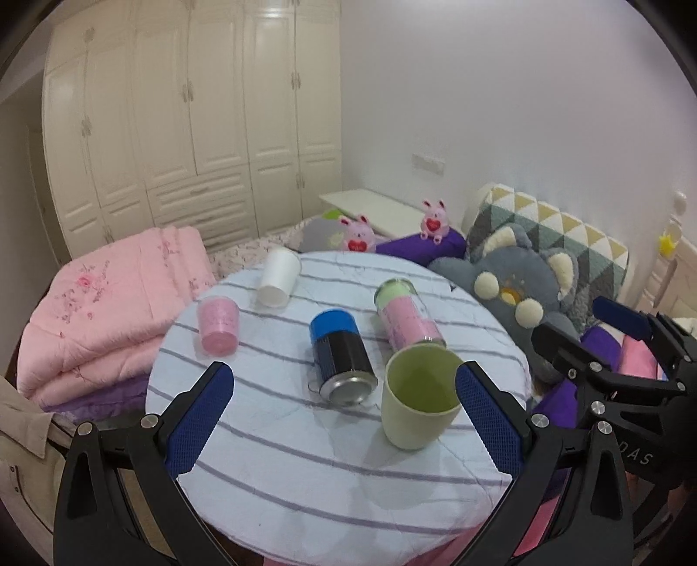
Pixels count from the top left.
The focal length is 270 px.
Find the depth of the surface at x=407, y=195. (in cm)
Approx. 159.1 cm.
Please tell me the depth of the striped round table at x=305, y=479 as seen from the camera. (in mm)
Approx. 214 mm.
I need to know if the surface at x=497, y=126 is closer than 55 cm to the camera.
No.
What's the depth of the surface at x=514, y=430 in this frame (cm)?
Approx. 6.0 cm.
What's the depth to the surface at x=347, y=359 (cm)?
Approx. 27.9 cm.
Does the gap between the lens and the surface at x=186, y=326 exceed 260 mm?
Yes.
